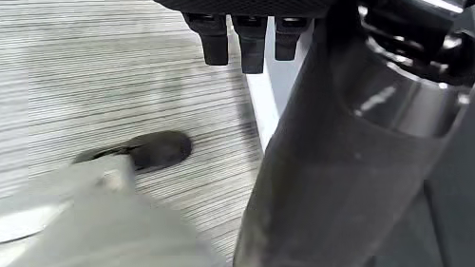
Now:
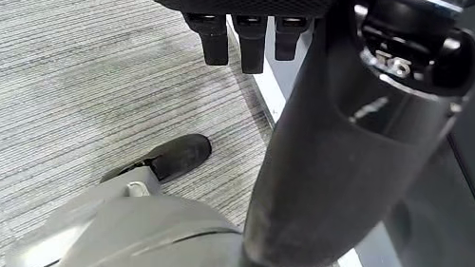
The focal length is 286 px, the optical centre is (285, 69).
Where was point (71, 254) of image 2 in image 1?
[44, 238]
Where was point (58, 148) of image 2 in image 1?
[38, 117]
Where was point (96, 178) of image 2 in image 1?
[70, 154]
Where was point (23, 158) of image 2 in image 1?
[0, 119]
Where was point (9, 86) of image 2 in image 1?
[5, 45]
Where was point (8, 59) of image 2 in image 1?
[10, 17]
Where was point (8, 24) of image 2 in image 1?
out of view
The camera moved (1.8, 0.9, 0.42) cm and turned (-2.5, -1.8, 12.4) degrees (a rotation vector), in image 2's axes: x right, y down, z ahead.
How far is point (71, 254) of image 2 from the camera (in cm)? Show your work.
Same point in image 1: (44, 238)
Lens distortion: small
Corrected for the turn = (44, 238) rotated by (2.5, 1.8, -12.4) degrees = (103, 262)
Shift in x = 103 - 71 = 32 px
Pixels from centre = 103 - 285 = -182 px
Depth = (focal length * move right - pixels from centre * move ahead) / shift = (286 * 1.8 - (-182) * 0.42) / 32 = (514.8 - (-76.44)) / 32 = 591.24 / 32 = 18.5 cm
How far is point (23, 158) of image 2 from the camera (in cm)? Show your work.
Same point in image 1: (0, 119)
Lens distortion: small
Corrected for the turn = (0, 119) rotated by (2.5, 1.8, -12.4) degrees = (35, 162)
Shift in x = 35 - 23 = 12 px
Pixels from centre = 35 - 285 = -250 px
Depth = (focal length * move right - pixels from centre * move ahead) / shift = (286 * 1.8 - (-250) * 0.42) / 12 = (514.8 - (-105)) / 12 = 619.8 / 12 = 51.6 cm
